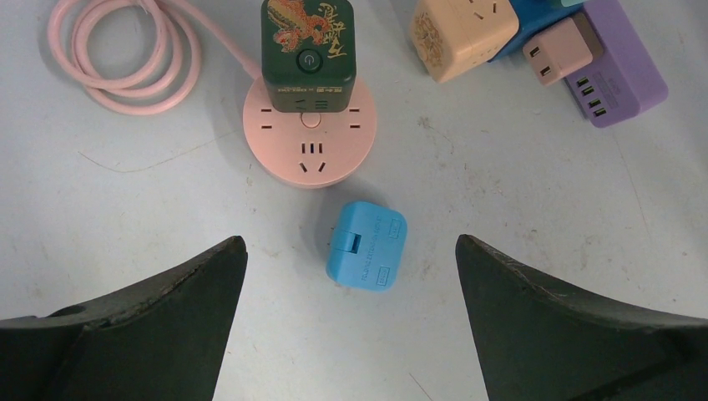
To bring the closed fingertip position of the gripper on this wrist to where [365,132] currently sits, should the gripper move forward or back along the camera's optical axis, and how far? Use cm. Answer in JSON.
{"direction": "forward", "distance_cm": 12.6}

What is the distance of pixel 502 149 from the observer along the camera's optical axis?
32.1 centimetres

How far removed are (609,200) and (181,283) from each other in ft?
1.213

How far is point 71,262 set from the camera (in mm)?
267

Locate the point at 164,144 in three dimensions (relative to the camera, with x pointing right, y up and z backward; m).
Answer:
(-0.152, 0.045, -0.283)

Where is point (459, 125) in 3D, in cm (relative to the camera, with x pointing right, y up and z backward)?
(9.1, 6.7, -31.7)

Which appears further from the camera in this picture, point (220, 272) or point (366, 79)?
point (366, 79)

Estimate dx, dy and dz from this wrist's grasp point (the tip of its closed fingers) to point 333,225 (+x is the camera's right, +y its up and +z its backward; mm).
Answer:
(-16, -2, -146)

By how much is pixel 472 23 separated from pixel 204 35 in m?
0.213

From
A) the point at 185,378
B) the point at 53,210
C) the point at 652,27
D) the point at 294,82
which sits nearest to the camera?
the point at 185,378

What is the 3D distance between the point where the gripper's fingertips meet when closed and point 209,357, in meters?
0.066

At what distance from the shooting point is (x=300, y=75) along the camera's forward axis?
0.212 metres

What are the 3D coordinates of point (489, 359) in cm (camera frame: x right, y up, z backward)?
(4.2, -5.0, -11.3)

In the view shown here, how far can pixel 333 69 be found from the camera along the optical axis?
214mm

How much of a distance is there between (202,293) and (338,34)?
0.565ft

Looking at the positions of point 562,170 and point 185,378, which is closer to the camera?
point 185,378

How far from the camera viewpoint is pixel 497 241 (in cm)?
31.4

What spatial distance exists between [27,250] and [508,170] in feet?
1.279

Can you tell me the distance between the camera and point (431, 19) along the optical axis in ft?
0.854

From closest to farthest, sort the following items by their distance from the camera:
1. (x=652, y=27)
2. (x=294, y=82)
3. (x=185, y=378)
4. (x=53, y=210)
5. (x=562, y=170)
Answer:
(x=185, y=378)
(x=294, y=82)
(x=53, y=210)
(x=562, y=170)
(x=652, y=27)

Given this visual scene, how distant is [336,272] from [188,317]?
170 millimetres

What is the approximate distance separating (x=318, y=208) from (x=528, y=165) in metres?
0.192

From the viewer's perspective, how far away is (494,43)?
260 millimetres

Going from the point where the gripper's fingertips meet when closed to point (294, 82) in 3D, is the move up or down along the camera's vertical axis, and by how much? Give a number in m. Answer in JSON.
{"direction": "up", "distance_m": 0.089}

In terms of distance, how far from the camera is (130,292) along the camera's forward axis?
0.088 meters

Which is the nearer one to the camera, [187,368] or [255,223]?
[187,368]

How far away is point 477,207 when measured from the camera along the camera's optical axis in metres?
0.314
